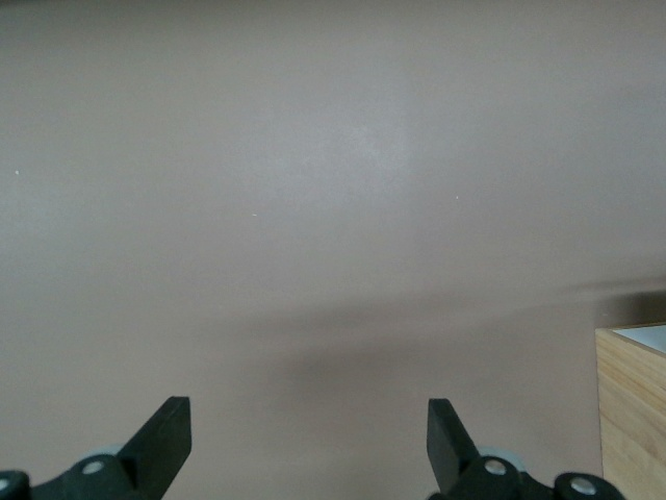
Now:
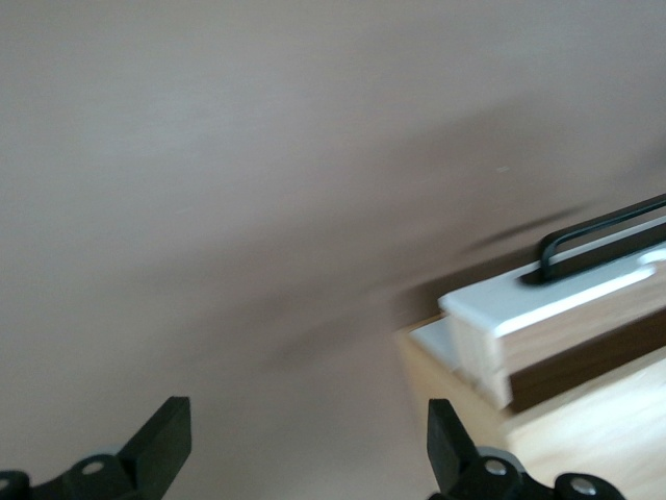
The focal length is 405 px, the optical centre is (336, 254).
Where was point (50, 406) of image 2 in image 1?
[331, 309]
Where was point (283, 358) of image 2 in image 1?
[497, 321]
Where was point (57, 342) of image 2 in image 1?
[350, 264]
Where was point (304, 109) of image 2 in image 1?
[561, 133]
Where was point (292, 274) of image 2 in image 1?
[521, 256]
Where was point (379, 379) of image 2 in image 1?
[569, 363]
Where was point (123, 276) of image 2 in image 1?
[404, 228]
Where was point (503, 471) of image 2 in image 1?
on the gripper
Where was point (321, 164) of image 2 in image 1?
[563, 176]
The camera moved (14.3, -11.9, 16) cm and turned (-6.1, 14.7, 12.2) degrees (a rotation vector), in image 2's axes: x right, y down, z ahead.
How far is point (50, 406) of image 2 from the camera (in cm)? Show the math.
Same point in image 1: (331, 309)
Lens distortion: small
Without the rotation = (331, 309) rotated by (6.1, -14.7, -12.2) degrees = (233, 278)
Disparity in x = 233 - 50 = 183 px
Pixels from centre = 233 - 336 = -103 px
Depth = (focal length * move right - pixels from centre * move ahead) / disparity = (405 * 14.3 - (-103) * 16) / 183 = (5791.5 - (-1648)) / 183 = 7439.5 / 183 = 40.7 cm
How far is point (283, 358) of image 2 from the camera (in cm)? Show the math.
Same point in image 1: (497, 321)
Lens distortion: small
Without the rotation = (497, 321) rotated by (6.1, -14.7, -12.2) degrees = (391, 252)
Disparity in x = 391 - 283 = 108 px
Pixels from centre = 391 - 336 = 55 px
Depth = (focal length * move right - pixels from centre * move ahead) / disparity = (405 * 14.3 - 55 * 16) / 108 = (5791.5 - 880) / 108 = 4911.5 / 108 = 45.5 cm
